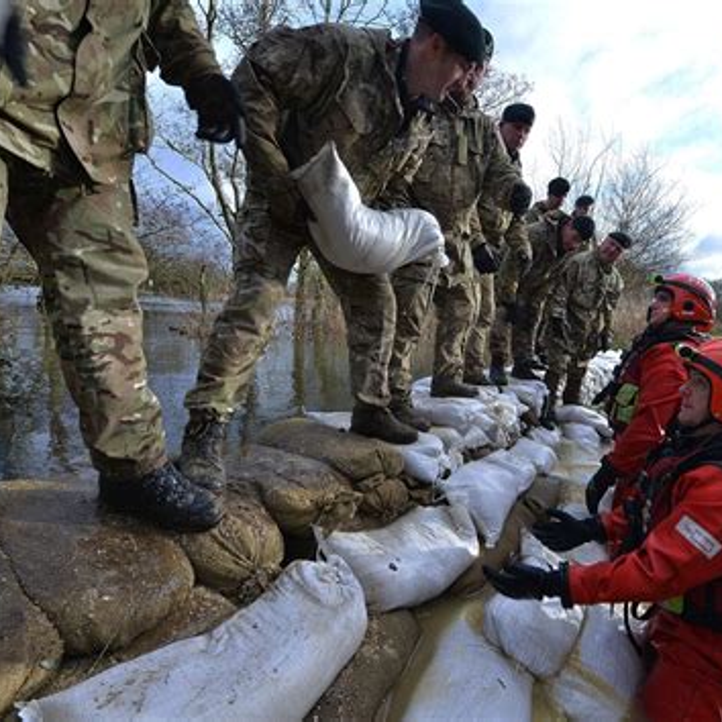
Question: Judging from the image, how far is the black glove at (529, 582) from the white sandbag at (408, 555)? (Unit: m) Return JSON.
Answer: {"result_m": 0.42}

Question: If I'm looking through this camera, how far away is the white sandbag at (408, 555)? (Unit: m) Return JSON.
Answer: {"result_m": 2.00}

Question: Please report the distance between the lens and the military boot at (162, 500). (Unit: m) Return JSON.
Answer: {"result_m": 1.61}

